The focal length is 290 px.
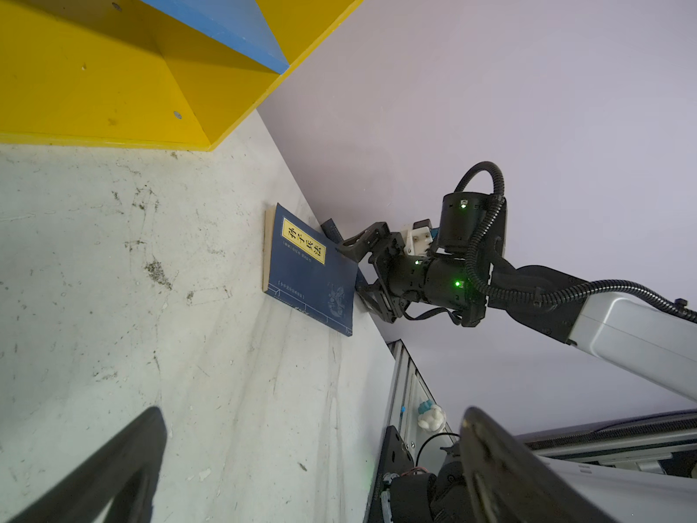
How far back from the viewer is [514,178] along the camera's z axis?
0.521 meters

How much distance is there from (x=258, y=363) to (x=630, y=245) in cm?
58.6

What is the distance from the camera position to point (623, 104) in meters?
0.458

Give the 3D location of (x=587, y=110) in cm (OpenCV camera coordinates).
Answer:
(34.8, -20.9, 47.0)

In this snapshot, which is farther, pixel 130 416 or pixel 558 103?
pixel 558 103

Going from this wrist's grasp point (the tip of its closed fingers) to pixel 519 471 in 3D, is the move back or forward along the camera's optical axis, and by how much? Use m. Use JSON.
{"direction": "back", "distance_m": 0.018}

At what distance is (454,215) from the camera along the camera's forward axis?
36.6cm

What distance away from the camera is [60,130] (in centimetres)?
19.9

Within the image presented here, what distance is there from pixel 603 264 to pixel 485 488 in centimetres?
57.8

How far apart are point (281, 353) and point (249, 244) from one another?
129 mm

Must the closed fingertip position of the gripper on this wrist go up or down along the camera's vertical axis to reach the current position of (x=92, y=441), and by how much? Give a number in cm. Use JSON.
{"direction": "down", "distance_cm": 5.1}

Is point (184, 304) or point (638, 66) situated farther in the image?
point (638, 66)

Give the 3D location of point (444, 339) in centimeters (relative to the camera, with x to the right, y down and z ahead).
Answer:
(19.9, 15.4, 65.0)

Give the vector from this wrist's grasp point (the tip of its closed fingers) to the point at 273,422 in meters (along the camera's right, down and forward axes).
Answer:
(-0.063, 0.096, 0.184)

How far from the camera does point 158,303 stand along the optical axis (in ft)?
0.741

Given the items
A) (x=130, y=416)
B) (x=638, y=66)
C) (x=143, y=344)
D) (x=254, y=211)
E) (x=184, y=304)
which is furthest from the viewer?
(x=638, y=66)

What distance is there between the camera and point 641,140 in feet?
1.529

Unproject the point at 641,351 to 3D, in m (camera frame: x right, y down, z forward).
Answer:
(0.247, 0.072, 0.280)

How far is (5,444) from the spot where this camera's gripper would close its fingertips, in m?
0.169

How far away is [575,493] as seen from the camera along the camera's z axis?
7.0 cm

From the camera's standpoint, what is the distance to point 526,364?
2.032 ft

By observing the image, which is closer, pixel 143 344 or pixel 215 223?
pixel 143 344

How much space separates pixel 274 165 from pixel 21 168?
0.343 metres

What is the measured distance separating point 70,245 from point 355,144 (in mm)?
484

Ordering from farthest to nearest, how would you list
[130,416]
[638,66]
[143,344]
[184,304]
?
[638,66] → [184,304] → [143,344] → [130,416]

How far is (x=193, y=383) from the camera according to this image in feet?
0.739

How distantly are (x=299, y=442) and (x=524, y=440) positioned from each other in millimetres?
570
